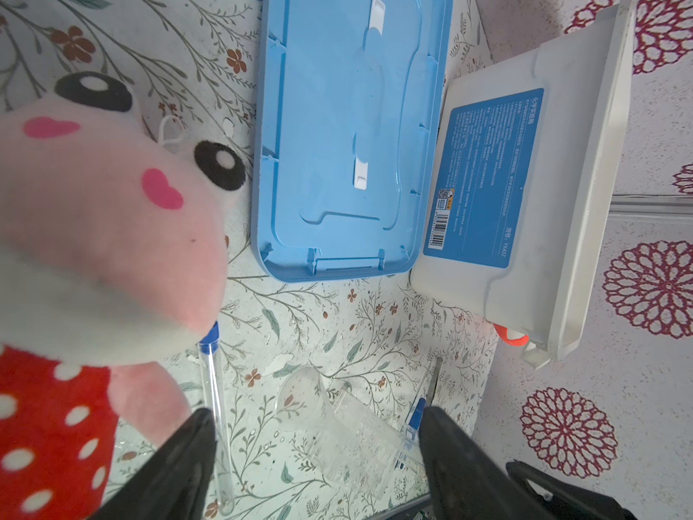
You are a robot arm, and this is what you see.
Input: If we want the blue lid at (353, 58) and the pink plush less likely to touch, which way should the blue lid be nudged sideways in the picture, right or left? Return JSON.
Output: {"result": "right"}
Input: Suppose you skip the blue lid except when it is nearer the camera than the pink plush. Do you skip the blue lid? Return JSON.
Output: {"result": "yes"}
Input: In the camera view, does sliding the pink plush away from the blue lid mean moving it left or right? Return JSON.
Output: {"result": "left"}
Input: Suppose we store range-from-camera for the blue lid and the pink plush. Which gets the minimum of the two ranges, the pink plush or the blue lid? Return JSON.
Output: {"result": "the pink plush"}
